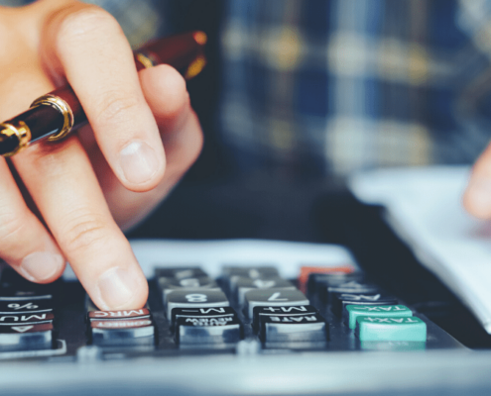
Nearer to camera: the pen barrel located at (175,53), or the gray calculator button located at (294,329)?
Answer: The gray calculator button.
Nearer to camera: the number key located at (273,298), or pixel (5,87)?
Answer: The number key located at (273,298).
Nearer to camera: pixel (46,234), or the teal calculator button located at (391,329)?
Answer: The teal calculator button located at (391,329).
